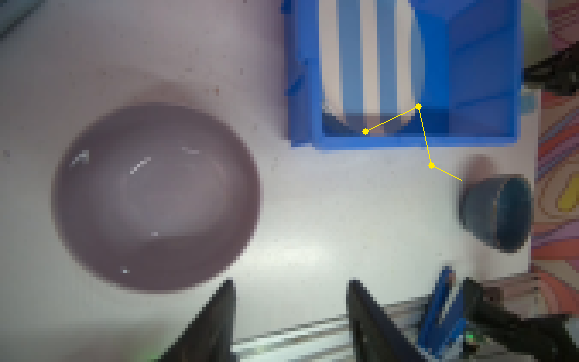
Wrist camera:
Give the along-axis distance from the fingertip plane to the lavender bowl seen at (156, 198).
133 mm
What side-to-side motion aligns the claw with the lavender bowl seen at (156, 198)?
147 mm left
